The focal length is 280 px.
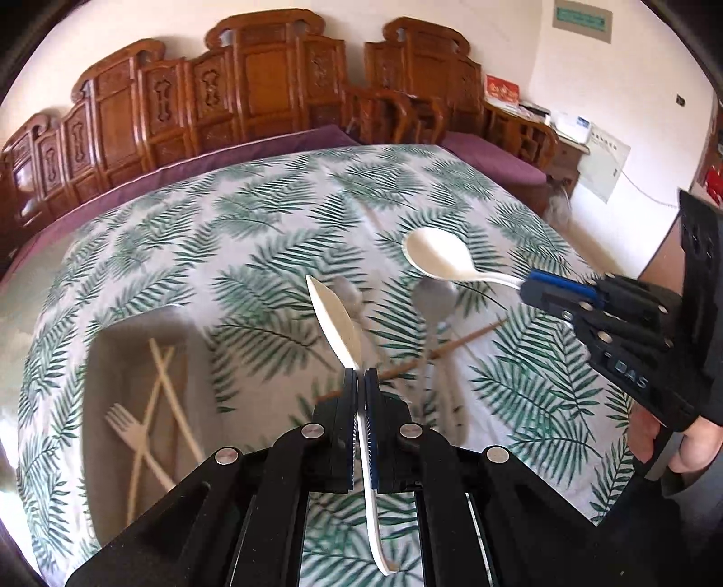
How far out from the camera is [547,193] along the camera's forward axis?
1.005m

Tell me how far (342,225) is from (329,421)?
322 mm

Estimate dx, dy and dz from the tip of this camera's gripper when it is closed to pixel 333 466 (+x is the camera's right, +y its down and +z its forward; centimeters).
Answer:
(-0.8, 1.1, -6.1)

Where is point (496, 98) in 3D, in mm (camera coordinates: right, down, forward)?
(812, -1249, 1161)

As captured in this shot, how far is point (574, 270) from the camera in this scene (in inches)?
14.06

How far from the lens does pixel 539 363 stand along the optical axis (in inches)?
9.74

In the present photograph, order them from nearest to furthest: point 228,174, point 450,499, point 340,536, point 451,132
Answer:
point 450,499 → point 340,536 → point 228,174 → point 451,132

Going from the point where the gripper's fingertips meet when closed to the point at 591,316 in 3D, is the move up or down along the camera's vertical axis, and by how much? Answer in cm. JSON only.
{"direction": "up", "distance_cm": 3.0}

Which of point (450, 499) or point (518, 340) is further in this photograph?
point (518, 340)

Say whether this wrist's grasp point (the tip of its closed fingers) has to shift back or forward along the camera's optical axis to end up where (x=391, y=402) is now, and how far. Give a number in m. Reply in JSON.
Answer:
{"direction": "back", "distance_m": 0.028}

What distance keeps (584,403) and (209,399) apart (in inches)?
14.72

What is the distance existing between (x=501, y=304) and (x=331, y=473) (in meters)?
0.293

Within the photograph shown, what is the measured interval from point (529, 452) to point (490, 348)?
0.369ft

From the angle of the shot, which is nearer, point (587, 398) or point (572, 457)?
point (572, 457)

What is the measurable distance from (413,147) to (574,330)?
2.187ft

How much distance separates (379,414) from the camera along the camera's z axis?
9.6cm

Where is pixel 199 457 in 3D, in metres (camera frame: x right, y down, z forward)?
(-0.130, 0.120, 0.172)

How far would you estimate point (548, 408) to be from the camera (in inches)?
8.42

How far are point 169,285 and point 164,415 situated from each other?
6.70 inches

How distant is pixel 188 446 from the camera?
17.6 cm

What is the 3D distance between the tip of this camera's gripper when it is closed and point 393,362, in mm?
118

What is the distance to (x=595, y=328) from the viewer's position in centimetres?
11.0

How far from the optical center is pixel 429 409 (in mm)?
216

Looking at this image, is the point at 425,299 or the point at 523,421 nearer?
the point at 523,421

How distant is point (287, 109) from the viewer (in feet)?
3.102

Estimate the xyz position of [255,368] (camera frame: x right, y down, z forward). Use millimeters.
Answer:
(-94, 54, 230)

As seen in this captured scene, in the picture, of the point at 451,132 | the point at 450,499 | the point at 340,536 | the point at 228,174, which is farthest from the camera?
the point at 451,132
